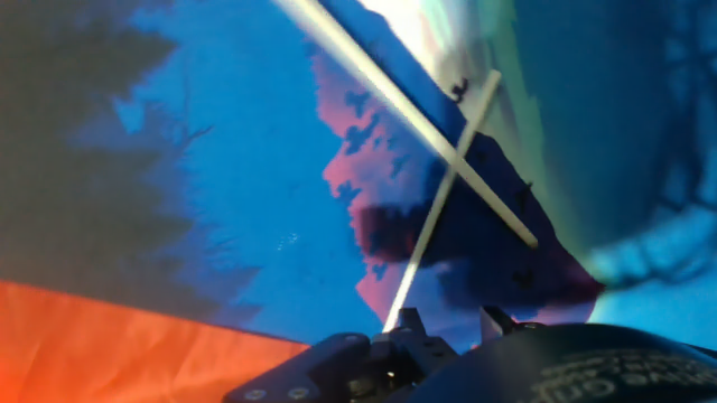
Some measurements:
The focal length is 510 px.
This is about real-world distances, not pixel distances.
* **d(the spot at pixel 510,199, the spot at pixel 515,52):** 3.6 inches.
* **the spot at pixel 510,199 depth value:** 12.7 inches.
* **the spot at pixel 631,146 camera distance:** 12.7 inches.
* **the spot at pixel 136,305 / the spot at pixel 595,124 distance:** 12.2 inches.
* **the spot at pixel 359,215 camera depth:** 12.6 inches.
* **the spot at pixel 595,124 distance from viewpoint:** 12.7 inches.
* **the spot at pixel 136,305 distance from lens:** 12.6 inches.
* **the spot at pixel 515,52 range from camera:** 12.5 inches.
